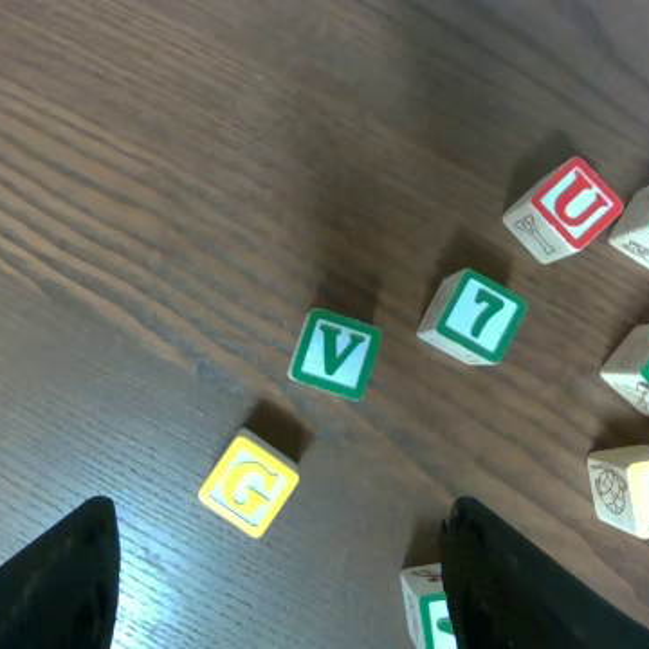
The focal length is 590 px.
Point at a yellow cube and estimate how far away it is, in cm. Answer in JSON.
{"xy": [255, 478], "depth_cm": 22.9}
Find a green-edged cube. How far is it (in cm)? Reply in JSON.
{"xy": [338, 345], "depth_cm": 23.3}
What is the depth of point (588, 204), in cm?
24.0
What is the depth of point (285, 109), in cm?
27.1
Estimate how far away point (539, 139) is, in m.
0.272
